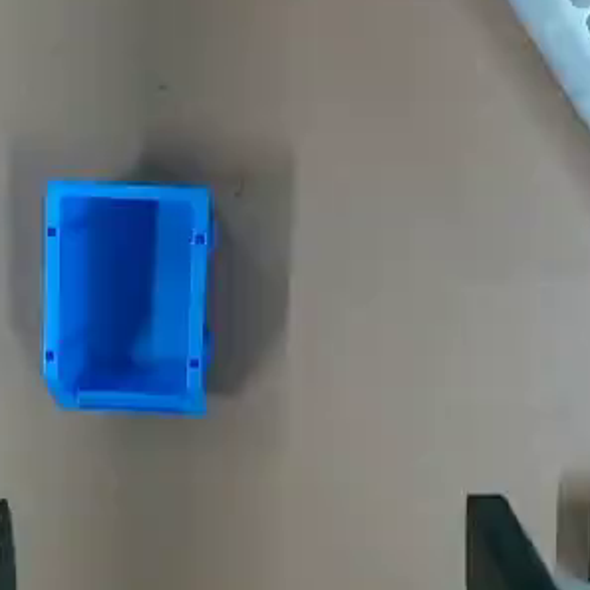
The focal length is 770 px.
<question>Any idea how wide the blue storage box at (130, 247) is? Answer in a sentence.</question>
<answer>I'd put it at 11.1 centimeters.</answer>
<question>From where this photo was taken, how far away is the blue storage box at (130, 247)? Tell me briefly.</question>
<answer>Estimated at 60.4 centimeters.</answer>
